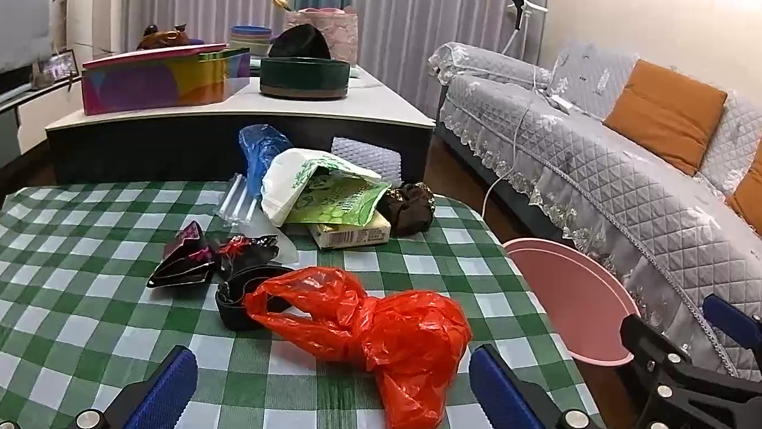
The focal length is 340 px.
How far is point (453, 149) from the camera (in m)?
1.742
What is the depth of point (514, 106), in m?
1.011
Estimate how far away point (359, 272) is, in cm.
31.9
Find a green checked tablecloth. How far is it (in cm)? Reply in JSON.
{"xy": [56, 278], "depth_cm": 26.2}
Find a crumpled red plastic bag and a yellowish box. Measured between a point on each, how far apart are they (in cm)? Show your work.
Crumpled red plastic bag: at (380, 334), depth ≈ 19.2 cm
Yellowish box: at (352, 234), depth ≈ 33.8 cm
Gap in the image plane ≈ 6.4 cm
Depth gap = 33.8 − 19.2 = 14.6 cm
Total distance = √(gap in the image plane² + depth gap²) = √(6.4² + 14.6²) = 15.9 cm
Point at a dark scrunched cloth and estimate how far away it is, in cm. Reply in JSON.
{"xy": [408, 208], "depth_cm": 37.9}
